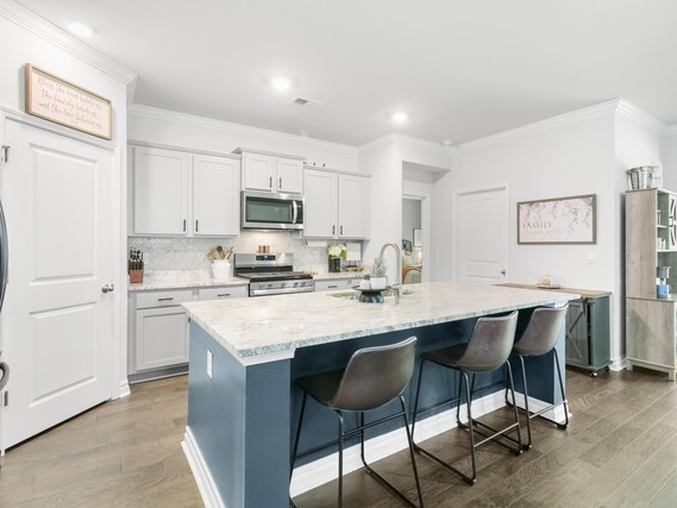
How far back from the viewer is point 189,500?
76.7 inches

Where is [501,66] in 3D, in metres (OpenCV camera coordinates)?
(1.33, -1.53, 3.07)

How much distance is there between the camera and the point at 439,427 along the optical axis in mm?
2549

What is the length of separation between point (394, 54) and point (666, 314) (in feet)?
11.5

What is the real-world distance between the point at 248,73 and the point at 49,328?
2.42 meters

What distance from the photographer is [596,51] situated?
9.22 ft

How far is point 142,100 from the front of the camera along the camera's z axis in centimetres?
391

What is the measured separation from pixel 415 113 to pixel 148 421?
3778mm

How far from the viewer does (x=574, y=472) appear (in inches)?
82.1

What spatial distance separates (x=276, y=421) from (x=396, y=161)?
406 centimetres

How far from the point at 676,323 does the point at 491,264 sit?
201 cm

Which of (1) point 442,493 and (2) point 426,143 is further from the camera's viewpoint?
(2) point 426,143

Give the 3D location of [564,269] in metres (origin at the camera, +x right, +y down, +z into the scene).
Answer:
(2.54, 0.17, 4.19)

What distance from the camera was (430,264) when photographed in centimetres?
591

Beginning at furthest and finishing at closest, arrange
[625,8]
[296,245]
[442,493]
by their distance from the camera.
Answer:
[296,245] > [625,8] > [442,493]

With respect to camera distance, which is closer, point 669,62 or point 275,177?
point 669,62

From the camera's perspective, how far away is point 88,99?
115 inches

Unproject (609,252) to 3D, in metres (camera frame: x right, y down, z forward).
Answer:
(2.78, -0.01, 3.81)

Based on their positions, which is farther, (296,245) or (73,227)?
(296,245)

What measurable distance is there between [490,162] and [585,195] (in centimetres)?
135

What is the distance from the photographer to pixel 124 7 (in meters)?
2.43

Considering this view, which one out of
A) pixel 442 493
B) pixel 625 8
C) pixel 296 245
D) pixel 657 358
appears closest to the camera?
pixel 442 493

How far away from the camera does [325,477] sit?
6.74ft
